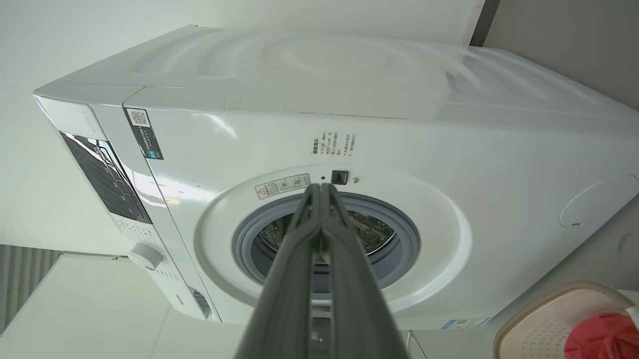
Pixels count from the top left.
The additional distance from the camera to point (x=90, y=277), beyond point (x=577, y=238), is 89.2 cm.
The additional distance from the camera to point (x=91, y=69), beyond point (x=176, y=110), is 6.1 cm.
The additional distance from the camera to point (x=477, y=192), beyond point (x=160, y=124), is 6.3 cm.
From the lens, point (x=85, y=36) is about 70.2 cm away.
The actual distance between point (x=176, y=110) and point (x=577, y=238) is close to 64.4 cm.
Point (x=477, y=192) and point (x=90, y=277) sit about 183.9 cm from each other.
